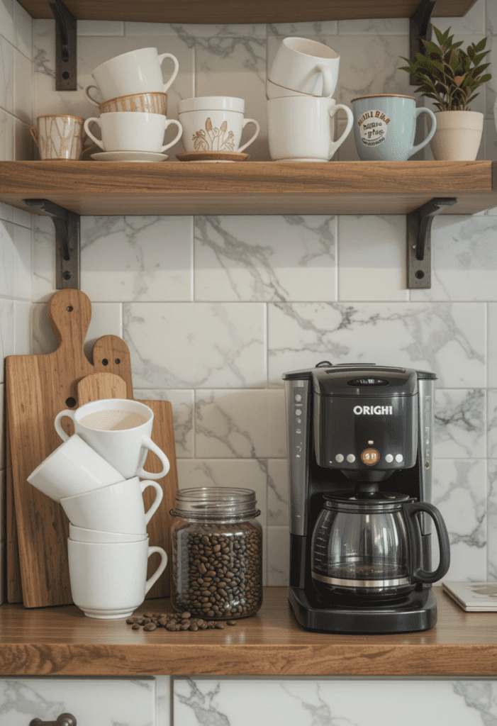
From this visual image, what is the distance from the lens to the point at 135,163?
46.3 inches

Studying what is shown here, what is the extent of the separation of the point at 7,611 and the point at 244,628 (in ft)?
1.36

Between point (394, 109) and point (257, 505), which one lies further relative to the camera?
point (257, 505)

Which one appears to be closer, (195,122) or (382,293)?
(195,122)

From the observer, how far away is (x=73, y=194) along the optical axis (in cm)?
120

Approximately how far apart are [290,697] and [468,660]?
26 centimetres

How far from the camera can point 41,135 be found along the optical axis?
4.13ft

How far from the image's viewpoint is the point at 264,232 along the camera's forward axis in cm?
144

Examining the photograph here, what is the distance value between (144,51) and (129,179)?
0.73 feet

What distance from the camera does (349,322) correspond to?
1.44 metres

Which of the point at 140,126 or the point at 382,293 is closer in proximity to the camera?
the point at 140,126

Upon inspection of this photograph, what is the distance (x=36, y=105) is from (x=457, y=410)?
1.00 metres

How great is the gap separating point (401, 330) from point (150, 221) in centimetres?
53

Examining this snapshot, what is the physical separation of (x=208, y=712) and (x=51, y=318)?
0.74m

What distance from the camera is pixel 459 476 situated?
143 cm

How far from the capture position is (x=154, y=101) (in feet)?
4.01

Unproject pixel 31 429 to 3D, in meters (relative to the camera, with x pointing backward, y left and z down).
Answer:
(-1.32, 0.39, 0.12)

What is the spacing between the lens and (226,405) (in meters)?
1.44

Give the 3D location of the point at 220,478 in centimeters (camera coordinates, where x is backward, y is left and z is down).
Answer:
(-144, 5, 22)

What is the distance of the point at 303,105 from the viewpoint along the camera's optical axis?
1.18 meters

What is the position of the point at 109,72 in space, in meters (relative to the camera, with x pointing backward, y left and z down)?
(-1.22, 0.23, -0.48)
